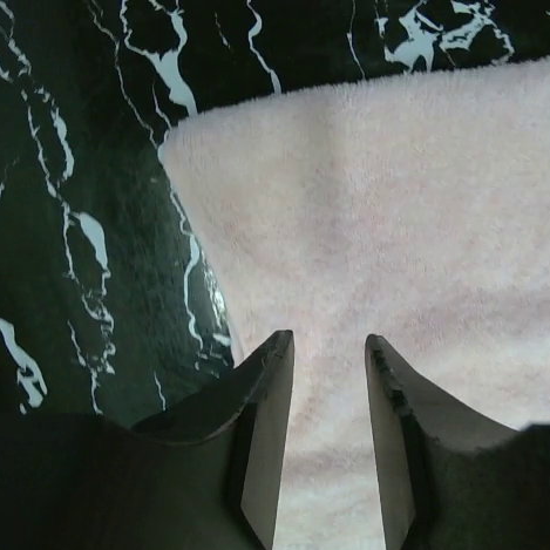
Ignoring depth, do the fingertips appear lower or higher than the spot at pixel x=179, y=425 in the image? higher
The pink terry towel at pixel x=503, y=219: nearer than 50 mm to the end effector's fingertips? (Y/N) N
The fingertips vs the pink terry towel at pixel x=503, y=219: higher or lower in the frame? lower
